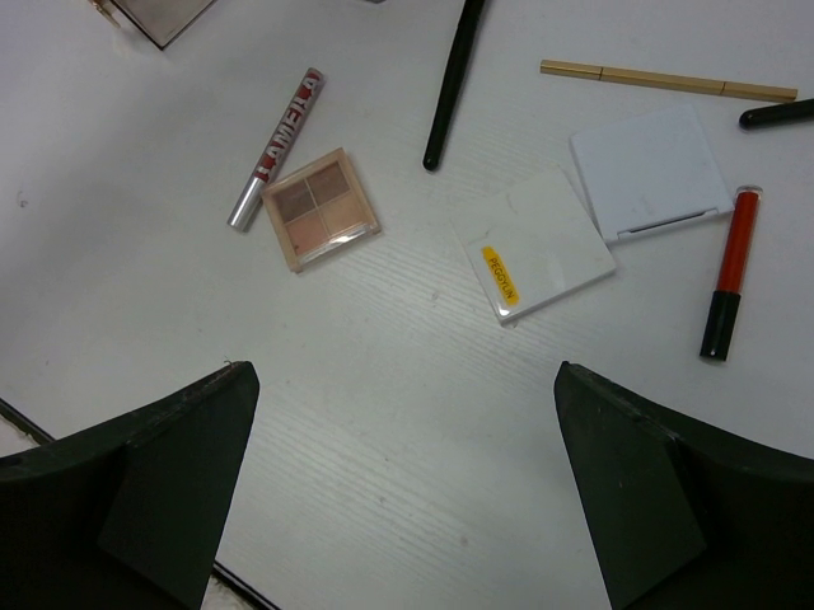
finger-to-red pencil near <731, 270> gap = 23 cm
the square palette distance from fingertips = 22 cm
finger-to-silver tube gap = 26 cm
the tan pencil near <668, 79> lateral offset from jaws = right by 17 cm
gripper advance needed to reach the tan pencil near <668, 79> = 23 cm
